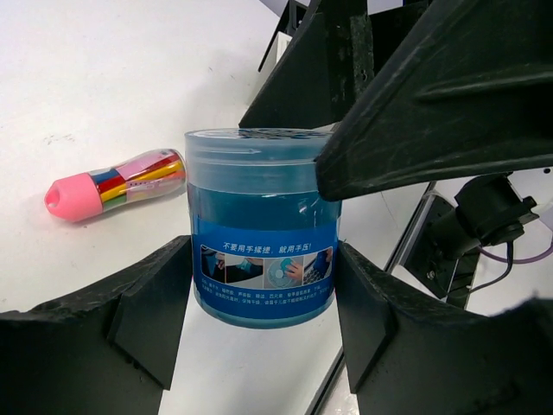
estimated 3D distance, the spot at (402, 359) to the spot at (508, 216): 0.429 metres.
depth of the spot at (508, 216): 0.408 metres.
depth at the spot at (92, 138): 0.384 metres.
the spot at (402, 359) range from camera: 0.065 metres.
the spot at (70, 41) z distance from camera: 0.450 metres.
